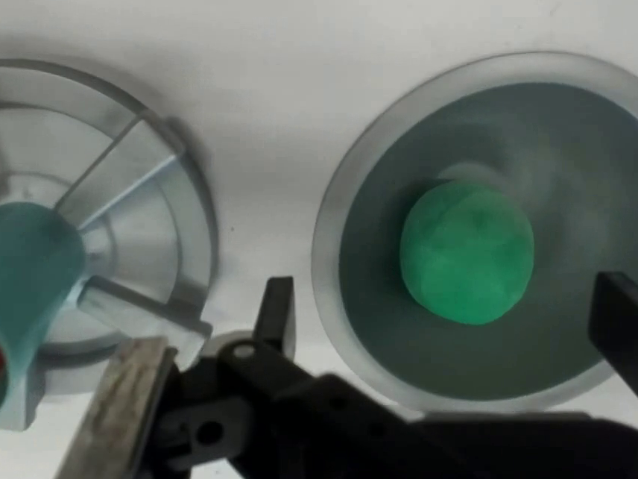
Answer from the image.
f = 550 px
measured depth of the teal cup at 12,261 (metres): 0.181
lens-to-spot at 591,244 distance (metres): 0.231
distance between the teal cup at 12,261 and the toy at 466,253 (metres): 0.157
